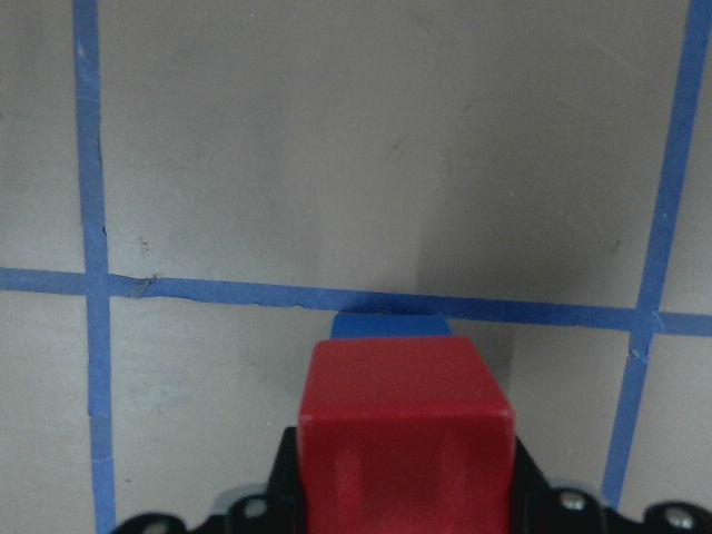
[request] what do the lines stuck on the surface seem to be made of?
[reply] they look like strips of masking or painter's tape.
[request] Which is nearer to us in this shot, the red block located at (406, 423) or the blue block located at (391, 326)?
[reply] red block
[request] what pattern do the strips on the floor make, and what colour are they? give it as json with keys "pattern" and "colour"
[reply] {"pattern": "grid", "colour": "blue"}
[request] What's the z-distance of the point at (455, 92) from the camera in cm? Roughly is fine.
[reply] 20
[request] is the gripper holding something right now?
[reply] yes, it is
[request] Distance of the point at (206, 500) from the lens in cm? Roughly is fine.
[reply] 25
